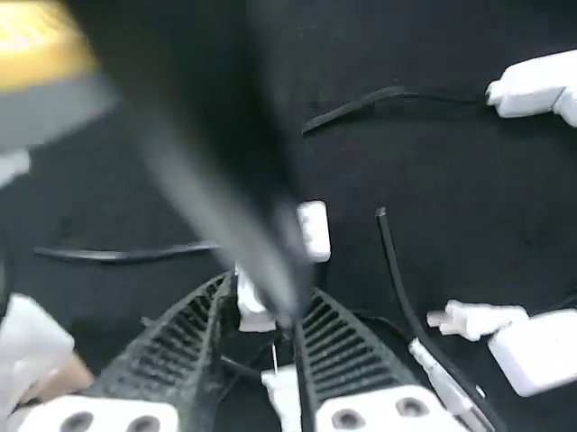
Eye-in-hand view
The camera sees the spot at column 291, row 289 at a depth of 10.7 centimeters.
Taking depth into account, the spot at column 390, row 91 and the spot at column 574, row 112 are 10.9 centimeters apart.
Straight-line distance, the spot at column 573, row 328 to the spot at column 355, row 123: 16.4 centimeters.
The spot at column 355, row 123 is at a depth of 26.7 centimeters.
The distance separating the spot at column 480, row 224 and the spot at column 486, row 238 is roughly 0.9 centimeters.
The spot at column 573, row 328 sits 20.4 centimeters from the camera.
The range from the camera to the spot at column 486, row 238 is 24.1 centimeters.
